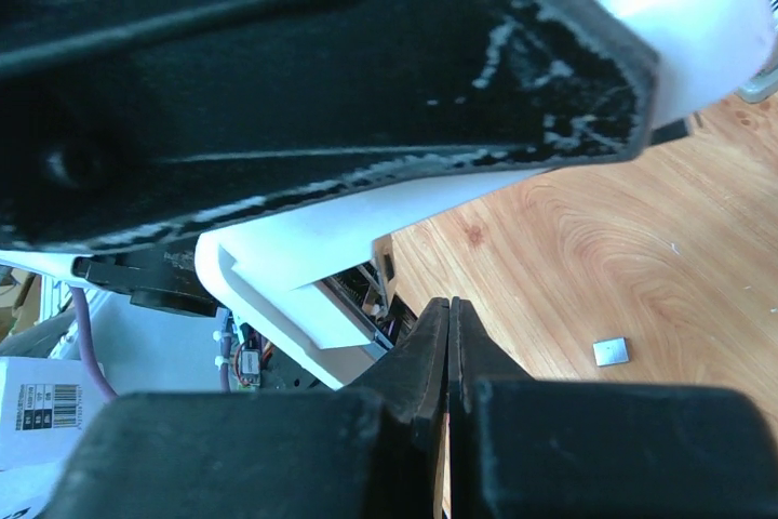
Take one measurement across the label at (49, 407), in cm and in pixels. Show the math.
Actual size ≈ 4.8 cm
Opposite edges: (49, 385), (49, 428)
Apparent size = 428 − 385 = 43 px
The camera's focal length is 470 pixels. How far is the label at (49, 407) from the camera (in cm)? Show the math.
Distance = focal length × actual size ÷ apparent size = 470 × 4.8 ÷ 43 = 52.5 cm
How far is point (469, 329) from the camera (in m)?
0.113
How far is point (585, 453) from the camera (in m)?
0.031
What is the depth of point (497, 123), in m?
0.054
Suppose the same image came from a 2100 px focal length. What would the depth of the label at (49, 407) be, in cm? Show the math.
Distance = focal length × actual size ÷ apparent size = 2100 × 4.8 ÷ 43 = 234.4 cm
